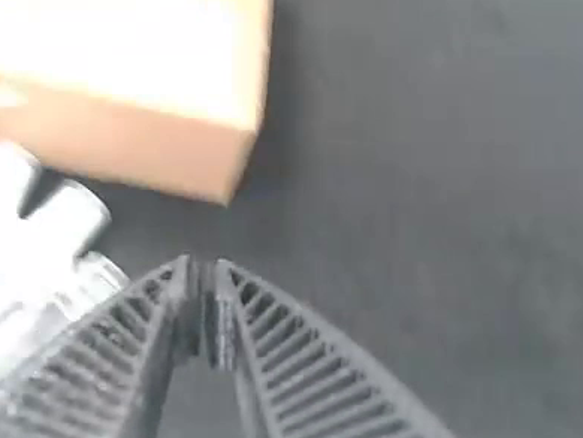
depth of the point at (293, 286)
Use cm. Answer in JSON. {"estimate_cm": 26.7}
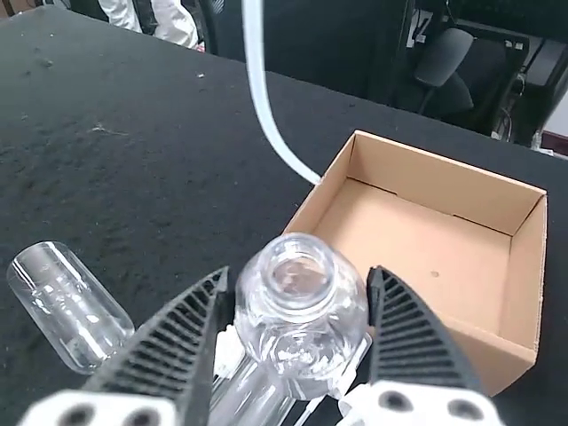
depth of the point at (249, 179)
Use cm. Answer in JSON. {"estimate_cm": 38.7}
